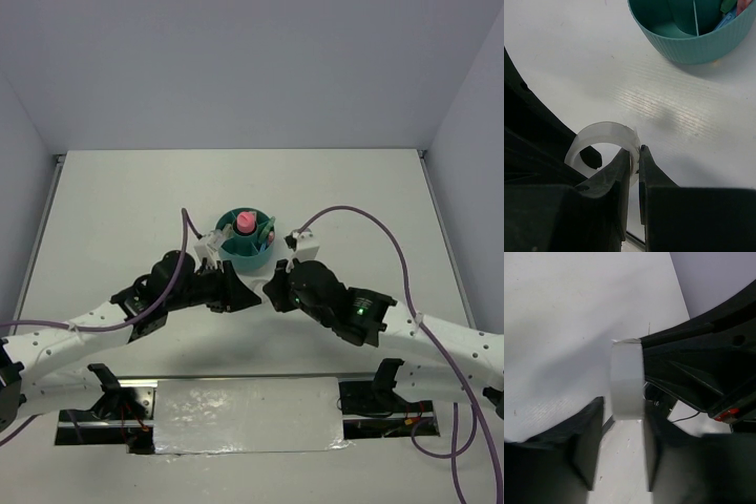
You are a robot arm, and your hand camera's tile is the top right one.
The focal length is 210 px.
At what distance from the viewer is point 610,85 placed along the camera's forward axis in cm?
34.5

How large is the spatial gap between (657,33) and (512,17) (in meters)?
0.366

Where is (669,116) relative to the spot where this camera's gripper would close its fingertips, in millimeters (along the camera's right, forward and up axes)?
(53, 150, 31)

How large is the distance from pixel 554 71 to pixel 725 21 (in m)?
0.308

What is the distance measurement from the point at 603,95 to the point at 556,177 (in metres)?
0.232

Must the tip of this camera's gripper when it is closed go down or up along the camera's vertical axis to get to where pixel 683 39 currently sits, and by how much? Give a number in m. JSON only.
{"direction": "up", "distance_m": 0.106}

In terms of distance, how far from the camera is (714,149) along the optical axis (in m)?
0.268

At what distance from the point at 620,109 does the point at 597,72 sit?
8.3 centimetres

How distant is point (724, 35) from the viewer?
0.203 meters

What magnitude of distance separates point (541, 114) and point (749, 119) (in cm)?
24.0

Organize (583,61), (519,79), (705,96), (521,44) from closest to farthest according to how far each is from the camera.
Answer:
1. (519,79)
2. (705,96)
3. (583,61)
4. (521,44)

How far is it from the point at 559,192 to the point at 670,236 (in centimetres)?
1.9

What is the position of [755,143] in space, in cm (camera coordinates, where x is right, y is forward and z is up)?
(15.9, 24.9, -2.2)

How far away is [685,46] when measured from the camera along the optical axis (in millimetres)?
220

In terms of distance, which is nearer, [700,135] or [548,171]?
[548,171]

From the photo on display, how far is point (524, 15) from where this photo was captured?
0.455 meters

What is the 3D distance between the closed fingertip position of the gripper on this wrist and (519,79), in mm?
99

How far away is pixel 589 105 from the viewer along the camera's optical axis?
0.359 metres

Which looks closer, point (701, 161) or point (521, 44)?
point (701, 161)

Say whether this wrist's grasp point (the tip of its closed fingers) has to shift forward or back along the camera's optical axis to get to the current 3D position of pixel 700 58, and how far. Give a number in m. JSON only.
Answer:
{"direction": "forward", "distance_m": 0.096}

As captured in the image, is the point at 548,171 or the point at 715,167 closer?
the point at 548,171

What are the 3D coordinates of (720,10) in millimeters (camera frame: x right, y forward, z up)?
(103, 228, 133)

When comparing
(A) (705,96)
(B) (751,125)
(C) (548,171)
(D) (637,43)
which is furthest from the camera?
(D) (637,43)

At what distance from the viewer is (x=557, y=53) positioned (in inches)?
15.87

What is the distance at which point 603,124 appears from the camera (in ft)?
0.472

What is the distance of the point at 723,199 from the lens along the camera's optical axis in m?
0.032

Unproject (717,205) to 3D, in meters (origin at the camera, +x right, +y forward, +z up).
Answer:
(0.014, 0.031, -0.013)
